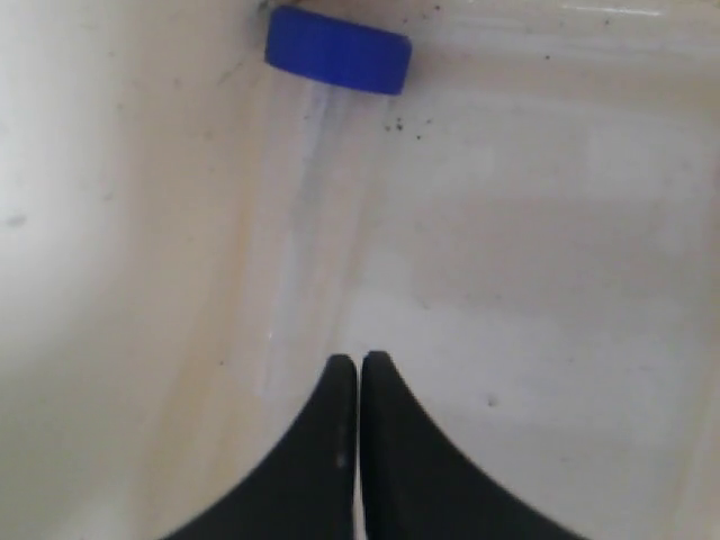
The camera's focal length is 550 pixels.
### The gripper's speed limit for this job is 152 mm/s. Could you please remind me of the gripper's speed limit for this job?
The gripper's speed limit for this job is 152 mm/s.

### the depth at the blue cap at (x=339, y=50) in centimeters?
Approx. 13.1 centimetres.

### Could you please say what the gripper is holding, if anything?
The gripper doesn't appear to be holding anything.

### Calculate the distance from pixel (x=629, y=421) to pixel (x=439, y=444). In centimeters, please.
Approx. 9.8 centimetres.

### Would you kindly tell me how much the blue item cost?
I can't tell from the photo.

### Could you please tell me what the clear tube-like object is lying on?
A pale, speckled surface

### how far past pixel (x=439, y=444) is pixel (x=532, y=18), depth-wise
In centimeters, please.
Approx. 5.5 centimetres.

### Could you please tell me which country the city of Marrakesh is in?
Marrakesh is in Morocco.

